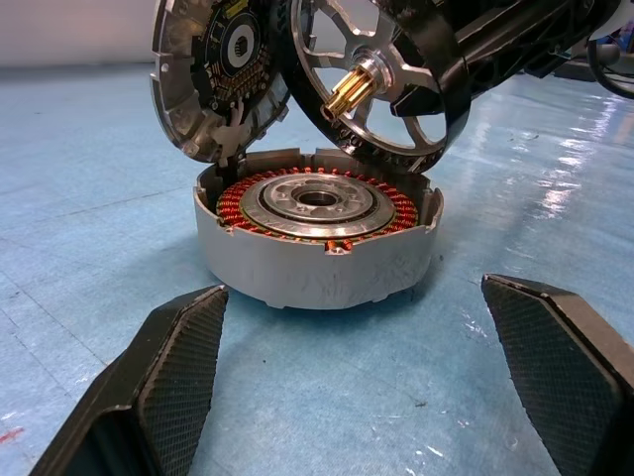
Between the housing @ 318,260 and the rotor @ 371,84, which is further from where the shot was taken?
The rotor is more distant.
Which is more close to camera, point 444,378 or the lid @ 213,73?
Point 444,378 is the nearer one.
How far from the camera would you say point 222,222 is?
It's roughly 11.8 centimetres from the lens.
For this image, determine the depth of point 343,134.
16.6 centimetres, roughly.
